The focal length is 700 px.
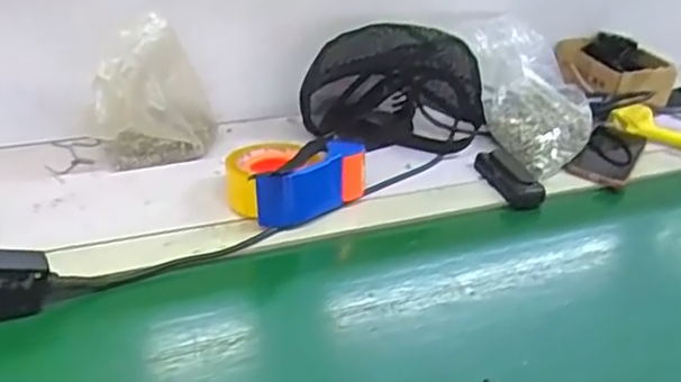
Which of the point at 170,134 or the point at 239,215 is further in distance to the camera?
the point at 170,134

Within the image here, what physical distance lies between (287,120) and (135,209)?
1.002ft

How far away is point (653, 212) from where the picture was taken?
3.180 feet

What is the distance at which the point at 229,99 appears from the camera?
202.4 centimetres

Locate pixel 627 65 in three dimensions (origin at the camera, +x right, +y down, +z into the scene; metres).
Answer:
(0.479, -0.209, 1.176)

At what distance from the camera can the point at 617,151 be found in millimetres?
1096

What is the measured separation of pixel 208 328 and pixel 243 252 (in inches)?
4.73

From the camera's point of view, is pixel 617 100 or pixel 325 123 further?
pixel 617 100

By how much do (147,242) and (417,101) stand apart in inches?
18.79

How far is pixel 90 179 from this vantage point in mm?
830

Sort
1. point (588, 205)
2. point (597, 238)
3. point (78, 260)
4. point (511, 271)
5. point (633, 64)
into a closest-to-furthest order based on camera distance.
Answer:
point (78, 260), point (511, 271), point (597, 238), point (588, 205), point (633, 64)

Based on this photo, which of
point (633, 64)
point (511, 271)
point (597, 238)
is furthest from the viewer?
point (633, 64)

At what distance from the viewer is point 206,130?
2.904ft

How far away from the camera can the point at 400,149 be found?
954 millimetres

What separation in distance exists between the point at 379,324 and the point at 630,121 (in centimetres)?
60.3

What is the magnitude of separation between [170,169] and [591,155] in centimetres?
60.5

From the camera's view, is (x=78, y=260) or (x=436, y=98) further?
(x=436, y=98)

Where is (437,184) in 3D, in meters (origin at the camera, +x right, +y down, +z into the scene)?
(0.122, -0.008, 0.885)

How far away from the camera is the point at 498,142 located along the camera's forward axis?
0.977 m

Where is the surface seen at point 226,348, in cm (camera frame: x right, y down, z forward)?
(-10.0, 13.8, 61.7)

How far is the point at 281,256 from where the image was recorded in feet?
2.692

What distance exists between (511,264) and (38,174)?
54.9cm

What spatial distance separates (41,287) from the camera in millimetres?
619
